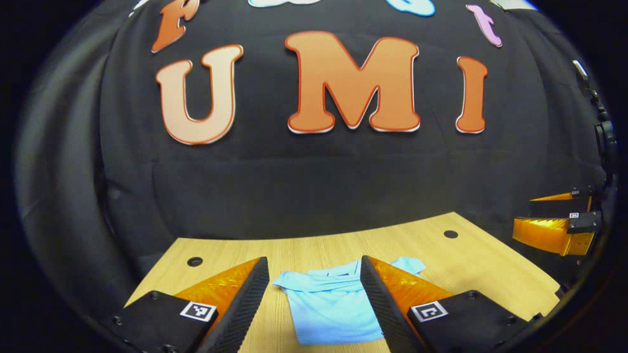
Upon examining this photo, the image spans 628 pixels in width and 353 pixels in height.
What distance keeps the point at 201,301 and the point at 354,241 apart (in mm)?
592

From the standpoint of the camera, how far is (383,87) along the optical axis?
0.46 meters

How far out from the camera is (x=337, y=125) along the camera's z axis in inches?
19.71

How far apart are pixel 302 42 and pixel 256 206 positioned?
537 millimetres

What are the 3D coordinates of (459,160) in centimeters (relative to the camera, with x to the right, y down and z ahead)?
(50.4, -6.0, 56.7)

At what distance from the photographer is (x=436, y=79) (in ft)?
1.48

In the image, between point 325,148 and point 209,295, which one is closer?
point 209,295

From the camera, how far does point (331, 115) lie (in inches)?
19.22

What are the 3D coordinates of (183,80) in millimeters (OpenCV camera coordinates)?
(-369, -307, 422)

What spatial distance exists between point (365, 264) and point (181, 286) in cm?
54.4

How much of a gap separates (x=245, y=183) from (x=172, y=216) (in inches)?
13.51

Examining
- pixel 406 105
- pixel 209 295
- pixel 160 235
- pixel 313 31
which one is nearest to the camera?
pixel 209 295

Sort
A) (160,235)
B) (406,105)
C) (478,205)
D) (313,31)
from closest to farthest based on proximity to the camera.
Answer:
1. (313,31)
2. (406,105)
3. (160,235)
4. (478,205)

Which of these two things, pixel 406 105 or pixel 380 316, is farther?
pixel 406 105

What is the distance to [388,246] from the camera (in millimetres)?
560

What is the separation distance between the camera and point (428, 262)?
456 millimetres

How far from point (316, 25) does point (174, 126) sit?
0.51 metres

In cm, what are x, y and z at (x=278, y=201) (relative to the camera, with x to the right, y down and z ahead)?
(-10.3, 8.4, 58.3)

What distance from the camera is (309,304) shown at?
35.7 centimetres

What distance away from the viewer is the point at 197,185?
0.54 m

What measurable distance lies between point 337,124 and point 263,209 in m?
0.35

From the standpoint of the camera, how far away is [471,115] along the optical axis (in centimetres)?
49.3

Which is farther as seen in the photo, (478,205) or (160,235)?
(478,205)
